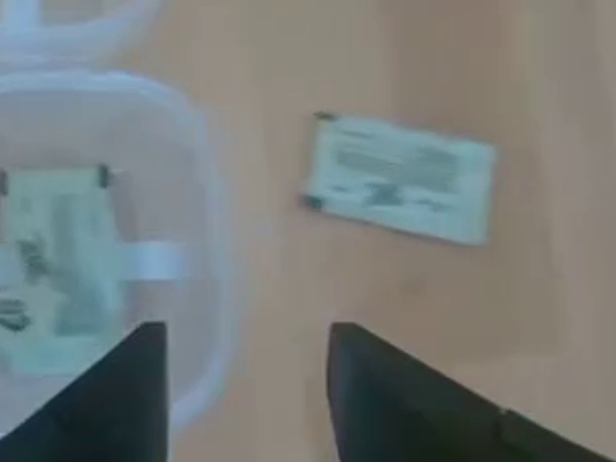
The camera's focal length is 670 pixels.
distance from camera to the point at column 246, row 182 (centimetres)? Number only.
21.9
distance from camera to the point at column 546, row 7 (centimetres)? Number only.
26.6
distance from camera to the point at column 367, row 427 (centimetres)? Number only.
8.9
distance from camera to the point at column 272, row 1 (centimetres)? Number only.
22.9
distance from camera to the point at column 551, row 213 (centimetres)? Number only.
25.7
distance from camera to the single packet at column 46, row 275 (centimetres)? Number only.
18.9
